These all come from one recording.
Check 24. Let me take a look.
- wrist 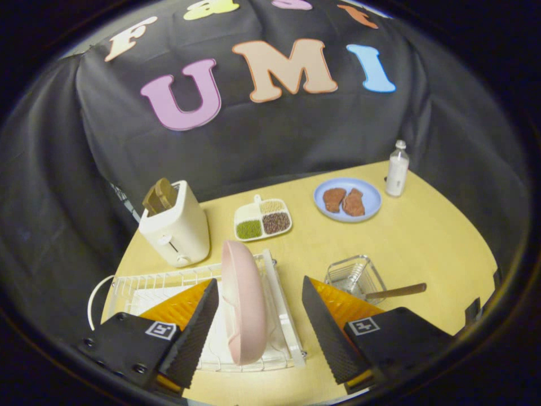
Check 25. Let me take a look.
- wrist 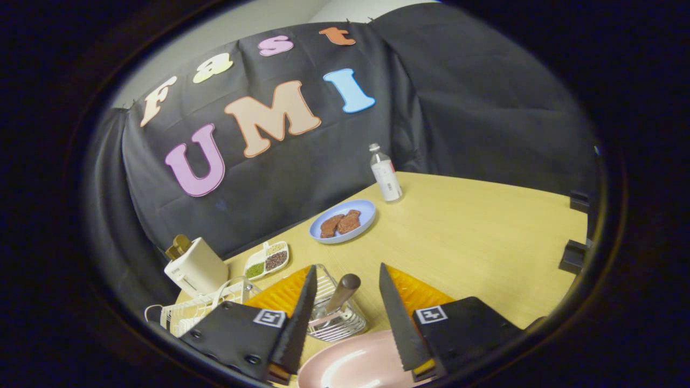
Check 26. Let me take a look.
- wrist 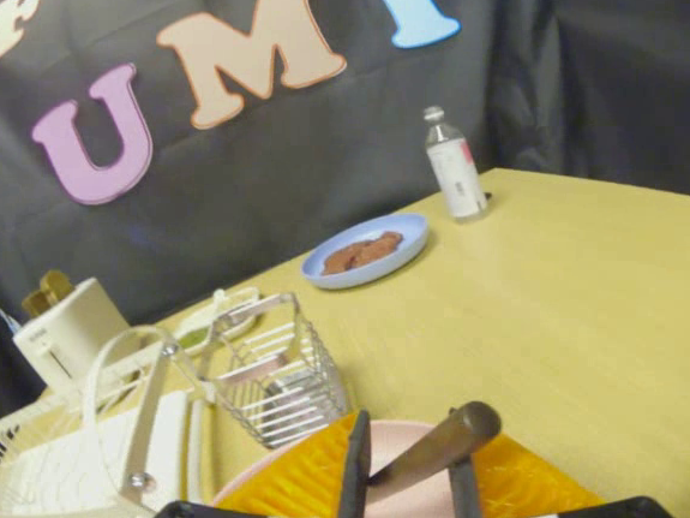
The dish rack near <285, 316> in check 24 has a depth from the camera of 17.4cm.
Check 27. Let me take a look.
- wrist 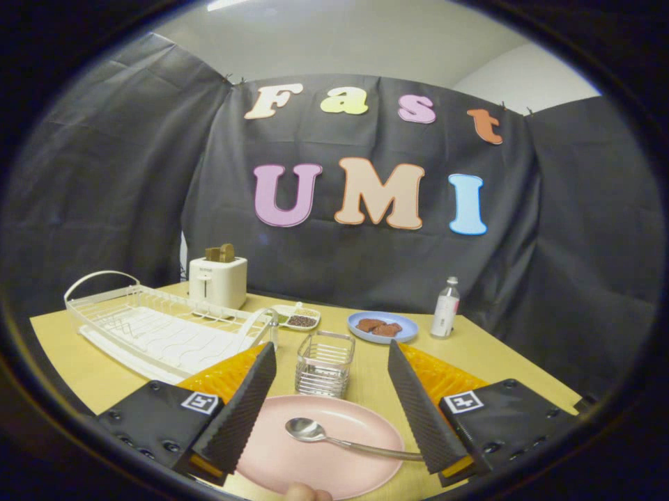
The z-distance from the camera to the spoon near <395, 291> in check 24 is 16.8cm.
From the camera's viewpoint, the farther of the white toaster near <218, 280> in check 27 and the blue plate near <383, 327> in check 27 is the blue plate.
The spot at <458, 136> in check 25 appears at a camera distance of 77.4cm.
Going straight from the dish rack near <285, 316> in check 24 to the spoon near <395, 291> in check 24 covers 14.6cm.
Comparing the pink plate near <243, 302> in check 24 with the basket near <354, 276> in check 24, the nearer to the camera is the pink plate.
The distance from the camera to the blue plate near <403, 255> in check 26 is 51.3cm.
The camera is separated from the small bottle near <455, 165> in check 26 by 55.4cm.
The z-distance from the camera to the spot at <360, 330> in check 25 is 16.7cm.
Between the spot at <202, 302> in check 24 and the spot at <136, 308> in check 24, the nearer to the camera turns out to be the spot at <202, 302> in check 24.
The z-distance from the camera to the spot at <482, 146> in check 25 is 67.5cm.
